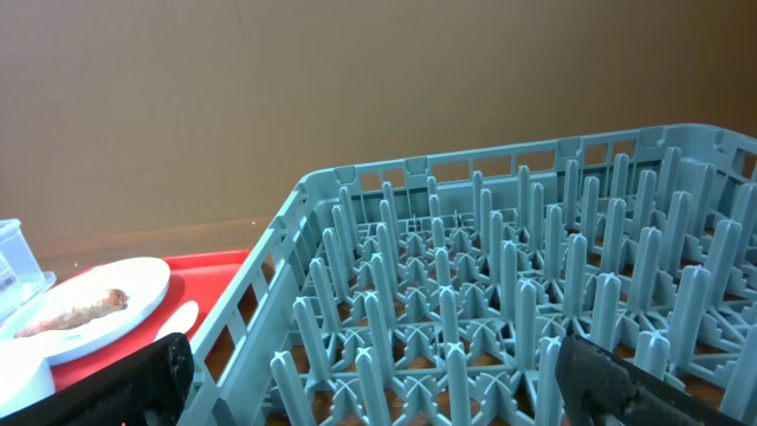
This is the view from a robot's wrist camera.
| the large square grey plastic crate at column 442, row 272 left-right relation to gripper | right |
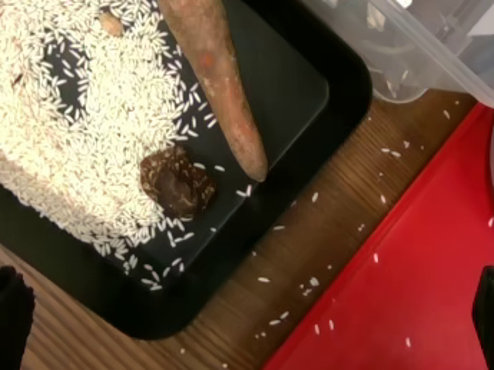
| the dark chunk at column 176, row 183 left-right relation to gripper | left |
